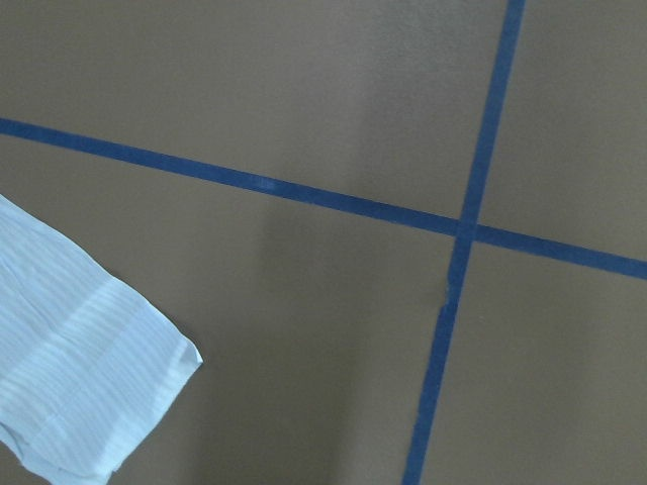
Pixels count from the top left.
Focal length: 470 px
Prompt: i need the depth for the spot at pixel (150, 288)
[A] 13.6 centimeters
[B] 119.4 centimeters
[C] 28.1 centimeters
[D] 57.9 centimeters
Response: C

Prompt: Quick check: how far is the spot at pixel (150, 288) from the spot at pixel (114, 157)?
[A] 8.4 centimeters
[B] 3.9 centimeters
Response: A

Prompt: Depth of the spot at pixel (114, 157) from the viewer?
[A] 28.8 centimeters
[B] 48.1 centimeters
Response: A

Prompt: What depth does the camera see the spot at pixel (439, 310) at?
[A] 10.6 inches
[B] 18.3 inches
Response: A

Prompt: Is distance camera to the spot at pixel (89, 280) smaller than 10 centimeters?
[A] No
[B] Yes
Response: A

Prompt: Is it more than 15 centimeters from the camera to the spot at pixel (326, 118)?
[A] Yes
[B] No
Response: A

